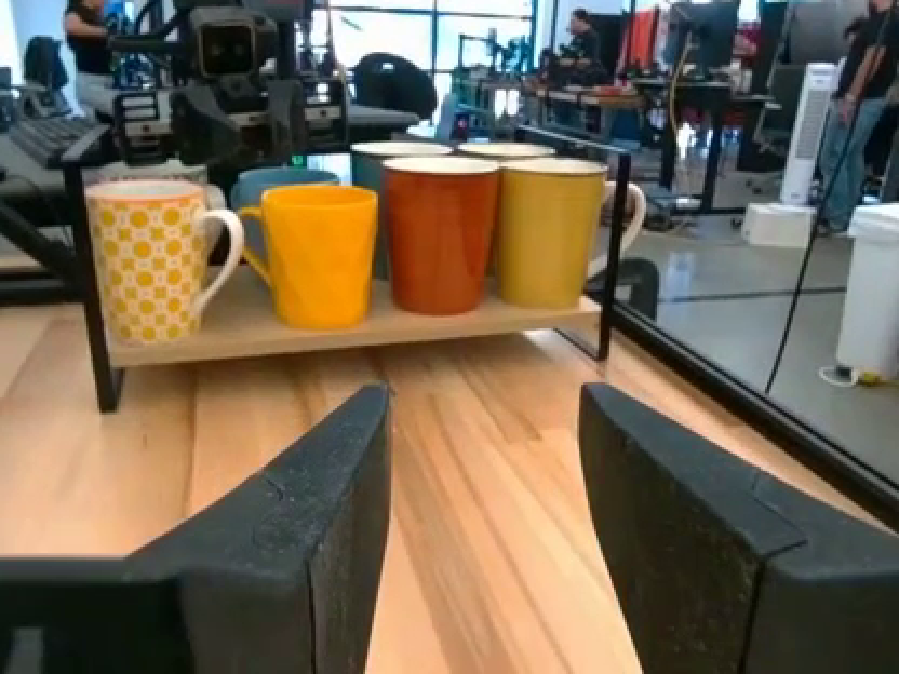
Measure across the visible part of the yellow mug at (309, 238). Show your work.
True size ≈ 11.7 cm
Opposite edges: (309, 186), (309, 327)
Apparent size = 327 − 186 = 141 px
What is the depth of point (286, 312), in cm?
54.4
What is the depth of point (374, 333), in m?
0.547
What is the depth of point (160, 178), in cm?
53.8
